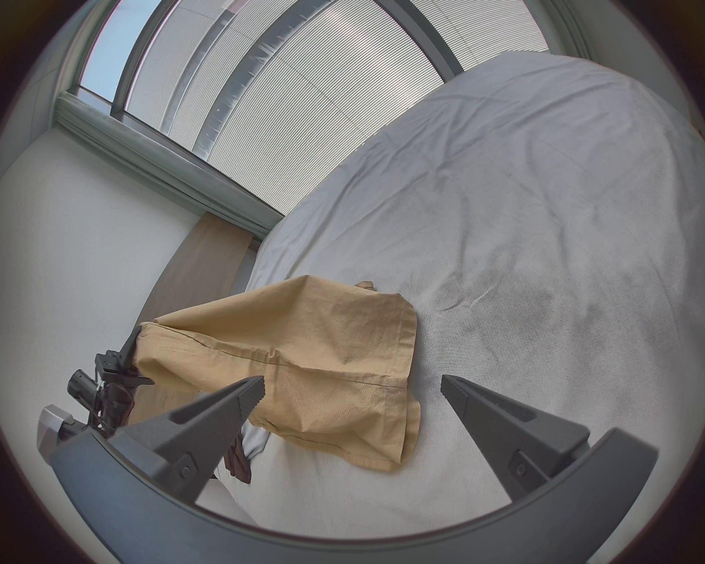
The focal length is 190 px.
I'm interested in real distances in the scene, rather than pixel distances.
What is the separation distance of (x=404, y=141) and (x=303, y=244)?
503 mm

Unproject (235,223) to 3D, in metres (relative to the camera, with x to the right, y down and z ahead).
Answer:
(-0.825, -0.420, 1.189)

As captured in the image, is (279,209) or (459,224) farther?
(279,209)

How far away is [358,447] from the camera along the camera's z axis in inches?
8.07

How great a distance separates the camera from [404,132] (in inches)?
22.12

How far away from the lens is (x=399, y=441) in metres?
0.163

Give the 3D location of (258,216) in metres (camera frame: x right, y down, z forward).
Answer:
(-0.645, -0.452, 1.188)

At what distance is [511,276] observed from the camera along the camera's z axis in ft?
0.590

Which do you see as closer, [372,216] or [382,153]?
[372,216]

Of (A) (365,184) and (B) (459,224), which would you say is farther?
(A) (365,184)

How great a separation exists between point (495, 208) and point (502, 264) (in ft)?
0.319

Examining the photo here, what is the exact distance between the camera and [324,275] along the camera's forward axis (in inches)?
18.53

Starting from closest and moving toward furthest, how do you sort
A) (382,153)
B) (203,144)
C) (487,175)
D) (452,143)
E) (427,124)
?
(487,175)
(452,143)
(427,124)
(382,153)
(203,144)

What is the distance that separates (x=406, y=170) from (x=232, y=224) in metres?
1.283

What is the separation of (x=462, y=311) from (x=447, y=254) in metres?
0.089

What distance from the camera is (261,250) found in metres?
1.217

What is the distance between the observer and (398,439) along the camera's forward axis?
0.164 meters

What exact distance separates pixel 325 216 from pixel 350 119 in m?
0.710

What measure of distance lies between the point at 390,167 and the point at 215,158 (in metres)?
1.195

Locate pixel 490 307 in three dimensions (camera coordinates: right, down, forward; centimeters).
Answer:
(15.8, 2.9, 18.6)

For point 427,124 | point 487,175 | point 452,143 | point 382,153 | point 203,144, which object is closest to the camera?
point 487,175

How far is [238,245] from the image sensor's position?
1.189m

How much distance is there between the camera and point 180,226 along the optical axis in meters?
0.982
